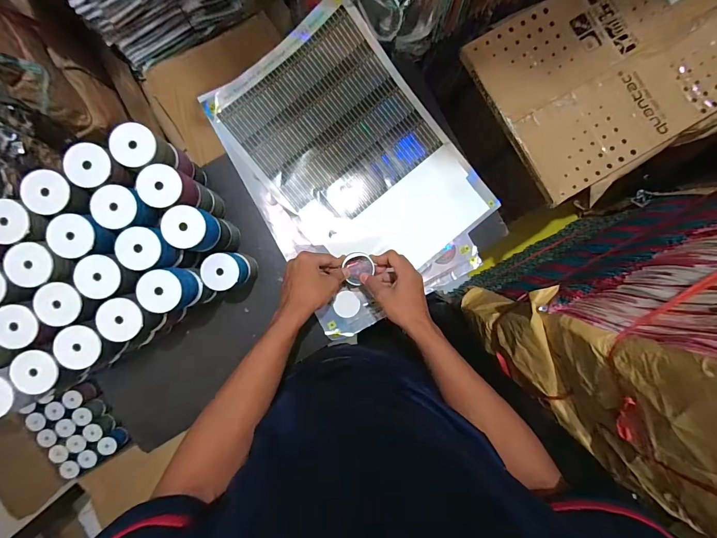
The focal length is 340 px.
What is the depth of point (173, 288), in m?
0.446
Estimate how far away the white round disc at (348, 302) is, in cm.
64.4
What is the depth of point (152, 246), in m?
0.442
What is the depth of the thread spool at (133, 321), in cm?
47.2
